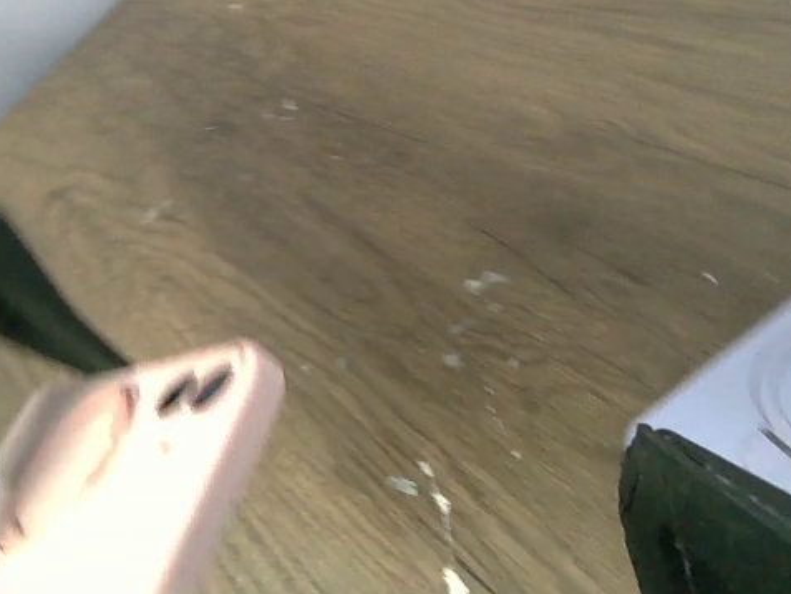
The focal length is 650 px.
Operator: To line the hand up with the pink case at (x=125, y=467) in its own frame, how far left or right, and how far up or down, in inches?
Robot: Move the gripper 2.1 inches to the left and 2.6 inches down.
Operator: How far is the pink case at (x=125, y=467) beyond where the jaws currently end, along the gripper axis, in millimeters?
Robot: Approximately 65 millimeters.
